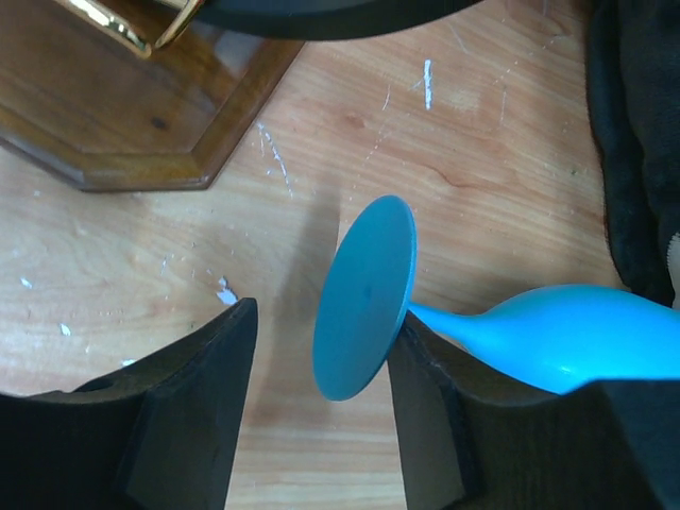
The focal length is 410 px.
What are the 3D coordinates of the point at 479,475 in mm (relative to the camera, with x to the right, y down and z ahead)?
(20, 32, 58)

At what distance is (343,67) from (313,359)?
5.27 inches

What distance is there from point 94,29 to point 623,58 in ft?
0.85

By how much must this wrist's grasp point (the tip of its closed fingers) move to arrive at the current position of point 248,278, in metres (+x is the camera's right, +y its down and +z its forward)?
(-0.031, -0.008, 0.025)

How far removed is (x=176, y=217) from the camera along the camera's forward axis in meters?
0.17

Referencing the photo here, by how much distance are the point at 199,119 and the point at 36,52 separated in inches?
2.19

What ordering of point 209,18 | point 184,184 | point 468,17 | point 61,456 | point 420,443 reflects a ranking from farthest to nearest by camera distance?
1. point 468,17
2. point 184,184
3. point 209,18
4. point 420,443
5. point 61,456

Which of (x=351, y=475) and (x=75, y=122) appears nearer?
(x=75, y=122)

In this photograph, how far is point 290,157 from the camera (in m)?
0.18

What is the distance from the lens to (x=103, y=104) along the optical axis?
147mm

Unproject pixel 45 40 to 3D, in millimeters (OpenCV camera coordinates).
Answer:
(-100, -72, 140)

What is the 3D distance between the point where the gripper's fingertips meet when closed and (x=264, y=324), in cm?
3.8

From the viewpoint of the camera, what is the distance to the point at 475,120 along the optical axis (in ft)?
0.72

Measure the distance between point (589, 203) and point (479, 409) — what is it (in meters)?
0.24

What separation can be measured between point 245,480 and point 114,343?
7.7 cm

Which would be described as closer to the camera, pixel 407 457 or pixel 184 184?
pixel 407 457

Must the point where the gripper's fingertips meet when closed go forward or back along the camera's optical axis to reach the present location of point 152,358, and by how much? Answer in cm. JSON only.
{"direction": "back", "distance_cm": 6.0}

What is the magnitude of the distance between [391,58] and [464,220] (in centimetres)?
8.9

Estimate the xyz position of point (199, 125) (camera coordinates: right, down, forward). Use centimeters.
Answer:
(-5.2, -4.8, 15.7)

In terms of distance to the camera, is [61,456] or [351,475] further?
[351,475]

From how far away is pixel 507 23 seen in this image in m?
0.23

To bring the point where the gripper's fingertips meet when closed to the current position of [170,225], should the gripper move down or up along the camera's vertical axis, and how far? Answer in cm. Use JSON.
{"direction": "up", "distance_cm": 3.0}

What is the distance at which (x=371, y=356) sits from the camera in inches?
4.96

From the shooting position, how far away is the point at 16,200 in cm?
14.6

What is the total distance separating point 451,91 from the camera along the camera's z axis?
0.708 ft

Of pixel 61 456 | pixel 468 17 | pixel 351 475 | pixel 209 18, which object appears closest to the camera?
pixel 61 456

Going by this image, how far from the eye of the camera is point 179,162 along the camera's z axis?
0.15m
